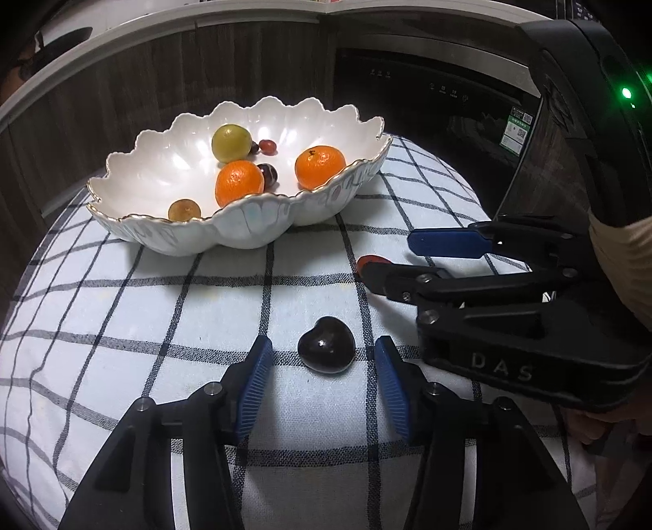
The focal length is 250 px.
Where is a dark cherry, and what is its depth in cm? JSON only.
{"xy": [327, 348], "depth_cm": 11.1}
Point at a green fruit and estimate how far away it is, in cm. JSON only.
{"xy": [232, 140], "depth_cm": 22.7}
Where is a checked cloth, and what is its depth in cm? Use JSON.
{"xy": [109, 323], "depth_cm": 12.7}
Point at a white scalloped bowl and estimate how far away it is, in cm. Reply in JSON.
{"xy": [173, 164], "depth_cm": 24.0}
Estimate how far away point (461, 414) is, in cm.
6.1
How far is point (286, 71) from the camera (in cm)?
54.3
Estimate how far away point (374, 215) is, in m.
0.21
